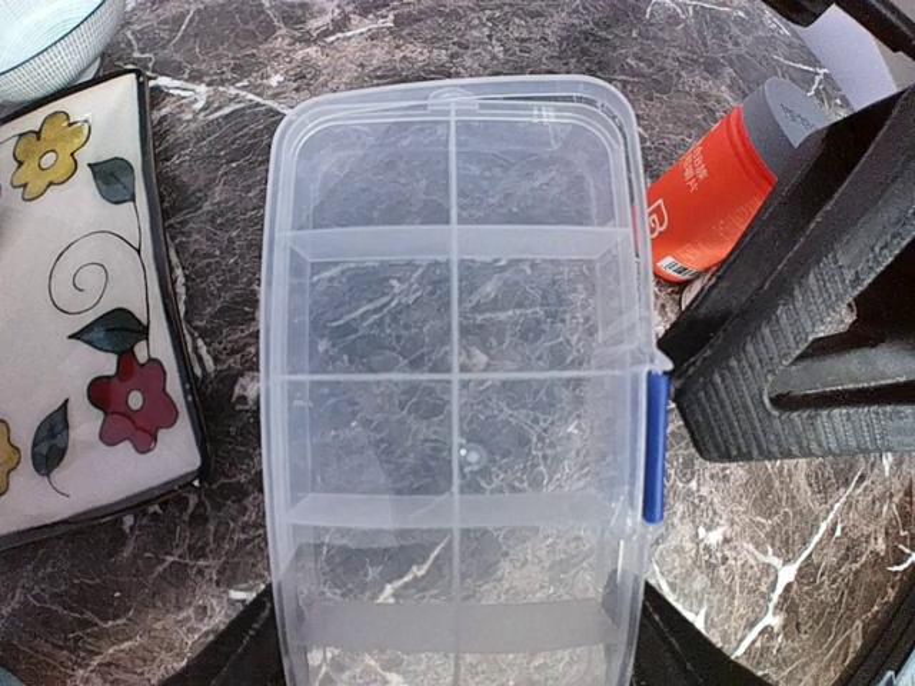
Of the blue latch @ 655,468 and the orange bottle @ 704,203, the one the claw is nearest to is the blue latch.
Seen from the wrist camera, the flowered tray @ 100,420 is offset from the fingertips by 138 mm to the left.
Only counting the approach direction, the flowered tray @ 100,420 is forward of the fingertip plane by 69 mm.
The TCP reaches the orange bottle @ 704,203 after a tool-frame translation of 105 mm to the right, 68 mm up and 127 mm forward.
